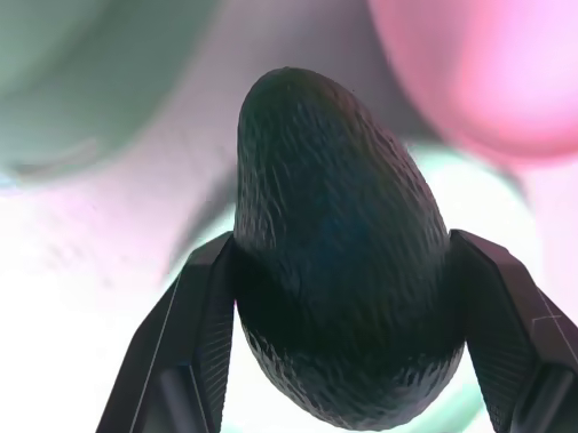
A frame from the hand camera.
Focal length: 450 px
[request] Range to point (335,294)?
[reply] Roughly 9.2 centimetres.
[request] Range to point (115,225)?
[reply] Roughly 16.5 centimetres.
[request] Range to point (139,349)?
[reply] Roughly 8.1 centimetres.
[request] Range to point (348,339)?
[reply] Roughly 9.1 centimetres.
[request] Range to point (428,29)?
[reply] Roughly 15.8 centimetres.
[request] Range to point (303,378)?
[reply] Roughly 9.8 centimetres.
